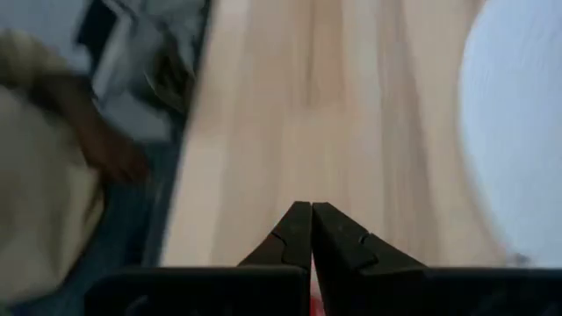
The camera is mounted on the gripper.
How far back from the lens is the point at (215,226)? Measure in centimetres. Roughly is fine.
21 cm
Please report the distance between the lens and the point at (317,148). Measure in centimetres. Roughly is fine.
19 cm
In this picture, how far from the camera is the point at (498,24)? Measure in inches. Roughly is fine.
7 in
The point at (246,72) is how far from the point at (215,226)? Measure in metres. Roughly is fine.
0.14 m
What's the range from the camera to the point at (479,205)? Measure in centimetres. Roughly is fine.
14 cm
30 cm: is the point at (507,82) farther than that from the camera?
nope
